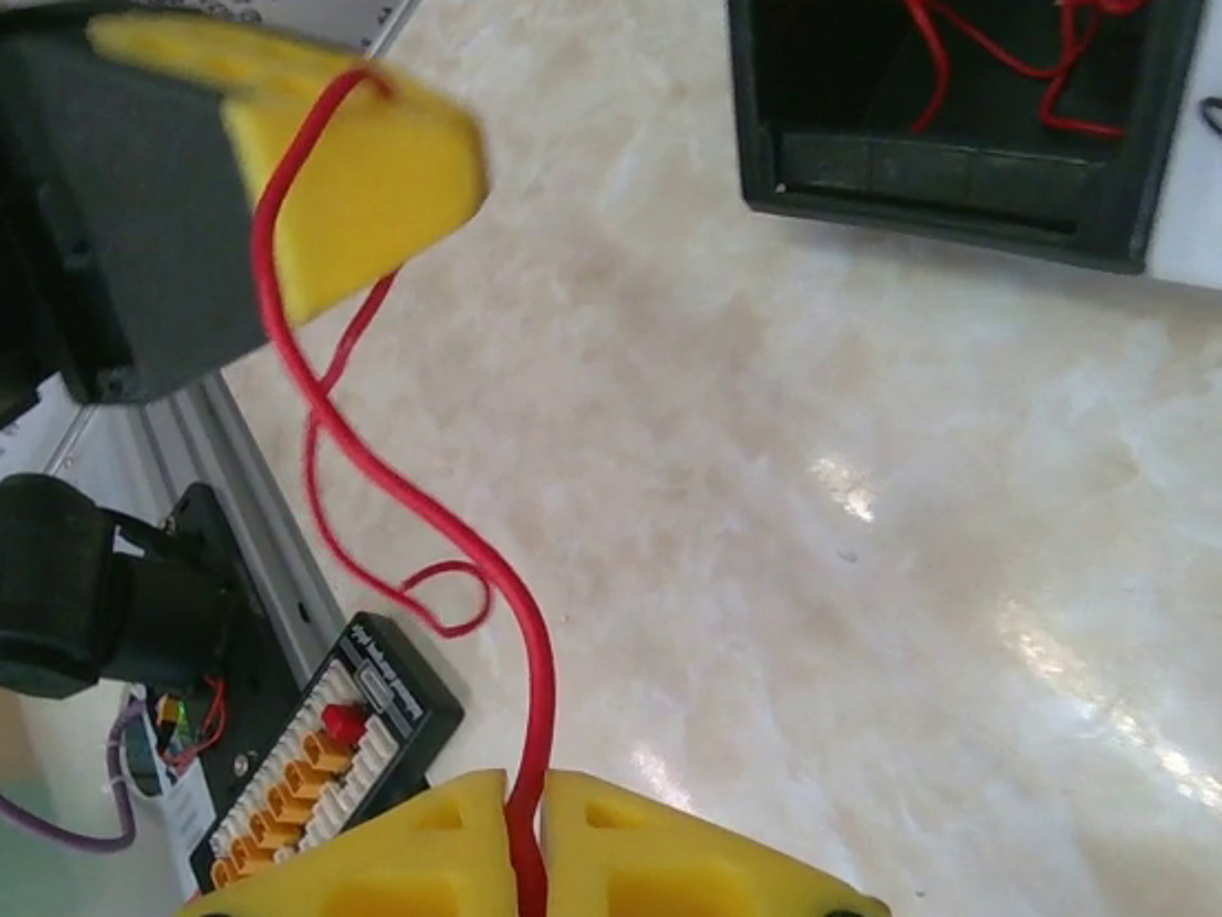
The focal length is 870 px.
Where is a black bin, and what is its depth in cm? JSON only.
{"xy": [937, 187], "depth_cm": 23.7}
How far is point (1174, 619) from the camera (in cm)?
20.7
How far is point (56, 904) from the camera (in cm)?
50.7
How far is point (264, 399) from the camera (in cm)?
51.2
